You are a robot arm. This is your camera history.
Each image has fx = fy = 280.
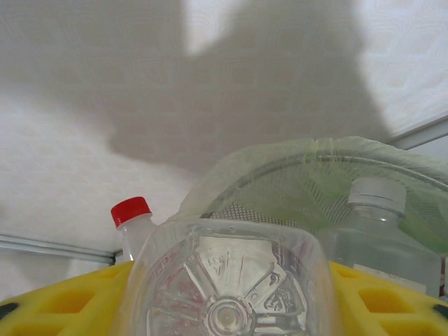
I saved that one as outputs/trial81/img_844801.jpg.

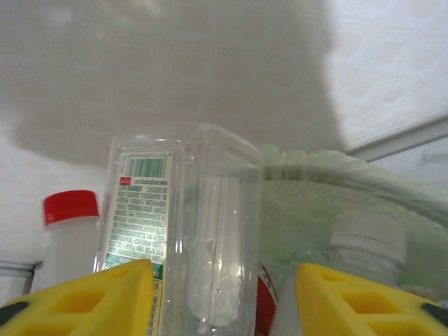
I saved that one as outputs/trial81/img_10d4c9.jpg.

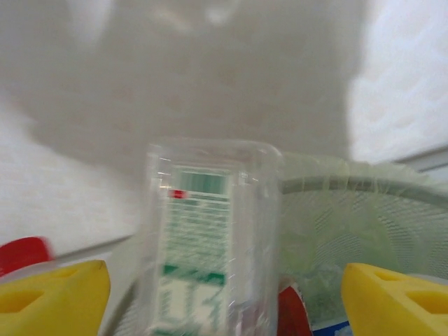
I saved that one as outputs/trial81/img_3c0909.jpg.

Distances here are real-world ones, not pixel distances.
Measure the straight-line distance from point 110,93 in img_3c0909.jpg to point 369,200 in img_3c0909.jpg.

239 millimetres.

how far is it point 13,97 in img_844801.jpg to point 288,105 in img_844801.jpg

332 millimetres.

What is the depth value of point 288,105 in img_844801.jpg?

358 millimetres.

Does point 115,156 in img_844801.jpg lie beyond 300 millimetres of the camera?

Yep.

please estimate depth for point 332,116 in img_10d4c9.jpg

347 millimetres.

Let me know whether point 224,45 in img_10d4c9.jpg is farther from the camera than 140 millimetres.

Yep.

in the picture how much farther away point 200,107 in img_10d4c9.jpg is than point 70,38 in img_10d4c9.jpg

85 millimetres.

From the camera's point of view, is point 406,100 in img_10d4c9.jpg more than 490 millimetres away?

Nope.

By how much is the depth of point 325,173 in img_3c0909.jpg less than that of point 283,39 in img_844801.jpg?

131 millimetres.

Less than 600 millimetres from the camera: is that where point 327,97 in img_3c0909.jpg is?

Yep.

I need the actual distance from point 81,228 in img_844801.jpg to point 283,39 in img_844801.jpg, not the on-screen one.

676 millimetres.

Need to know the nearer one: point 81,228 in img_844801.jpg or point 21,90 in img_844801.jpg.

Point 21,90 in img_844801.jpg.

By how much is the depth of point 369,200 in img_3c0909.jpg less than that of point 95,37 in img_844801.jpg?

121 millimetres.

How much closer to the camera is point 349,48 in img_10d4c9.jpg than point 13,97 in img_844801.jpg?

60 millimetres.

